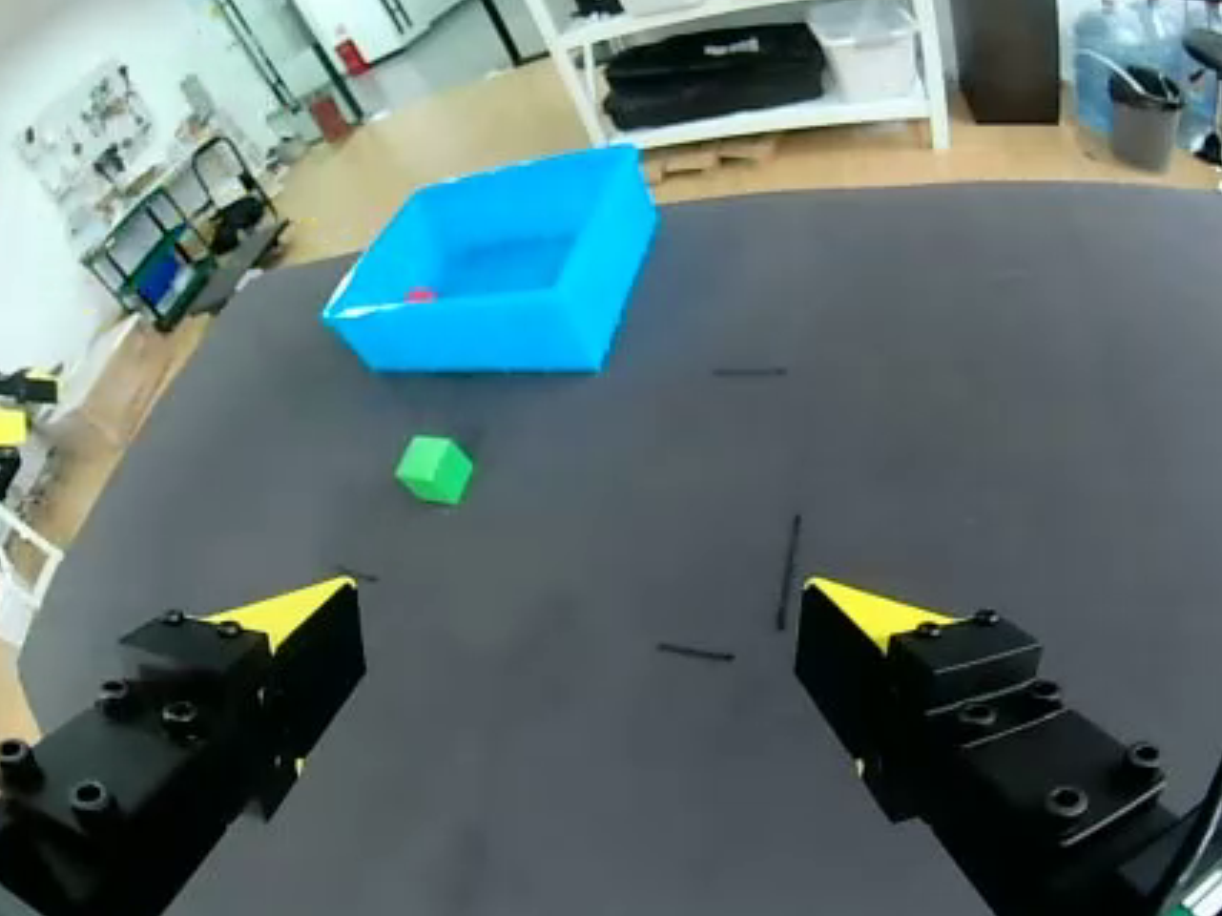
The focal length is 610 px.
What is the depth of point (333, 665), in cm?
8.7
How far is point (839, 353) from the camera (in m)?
0.329
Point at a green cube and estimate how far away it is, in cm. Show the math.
Position in the image: (433, 470)
Edges: (402, 449), (466, 488)
Size in pixels = √((466 − 402)² + (488 − 449)²) = 75 px
Real size ≈ 4.7 cm
Depth = focal length × real size / size in pixels = 610 × 4.7 / 75 = 38.2 cm
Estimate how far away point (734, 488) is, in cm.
30.1
